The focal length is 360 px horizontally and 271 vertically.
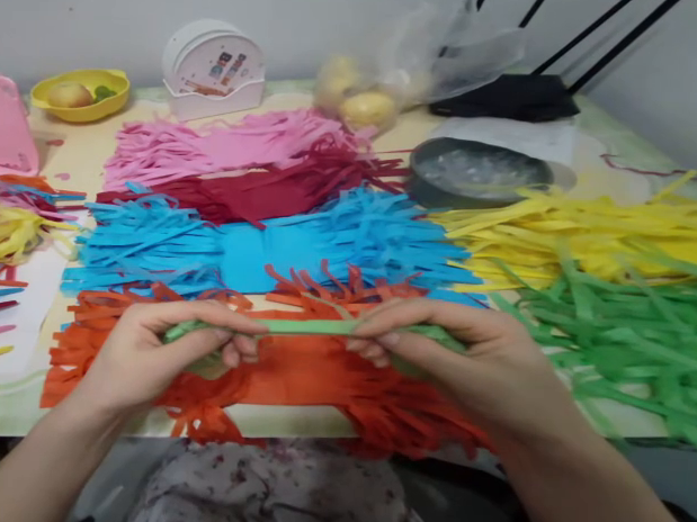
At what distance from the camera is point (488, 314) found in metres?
0.242

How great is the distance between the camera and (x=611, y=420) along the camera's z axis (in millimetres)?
466

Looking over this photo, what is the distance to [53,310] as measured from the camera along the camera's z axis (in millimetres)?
330

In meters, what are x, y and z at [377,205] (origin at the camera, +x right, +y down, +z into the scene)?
(0.030, -0.089, 0.485)

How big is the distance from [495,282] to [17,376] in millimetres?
558

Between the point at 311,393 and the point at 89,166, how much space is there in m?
0.592

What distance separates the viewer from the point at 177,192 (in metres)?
0.480

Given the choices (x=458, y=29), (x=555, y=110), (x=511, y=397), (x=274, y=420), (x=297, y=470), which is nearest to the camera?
(x=511, y=397)

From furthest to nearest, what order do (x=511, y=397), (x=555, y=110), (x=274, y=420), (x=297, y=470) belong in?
(x=555, y=110)
(x=297, y=470)
(x=274, y=420)
(x=511, y=397)

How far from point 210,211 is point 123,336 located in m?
0.331

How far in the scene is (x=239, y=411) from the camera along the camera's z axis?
0.344 meters

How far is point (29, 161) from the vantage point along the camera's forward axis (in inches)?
16.30

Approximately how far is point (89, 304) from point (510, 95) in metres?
0.833

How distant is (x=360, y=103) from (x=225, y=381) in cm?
56.4

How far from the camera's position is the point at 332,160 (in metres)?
0.535

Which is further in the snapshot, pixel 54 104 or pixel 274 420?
pixel 54 104

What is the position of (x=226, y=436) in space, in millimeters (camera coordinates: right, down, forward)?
(-105, 213, 321)

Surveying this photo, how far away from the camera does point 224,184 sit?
0.511m

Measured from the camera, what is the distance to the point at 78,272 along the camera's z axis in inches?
14.31

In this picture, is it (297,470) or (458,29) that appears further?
(458,29)

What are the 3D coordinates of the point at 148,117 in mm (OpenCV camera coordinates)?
(-348, -363, 580)

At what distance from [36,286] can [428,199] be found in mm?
540

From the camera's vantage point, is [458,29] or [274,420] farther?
[458,29]
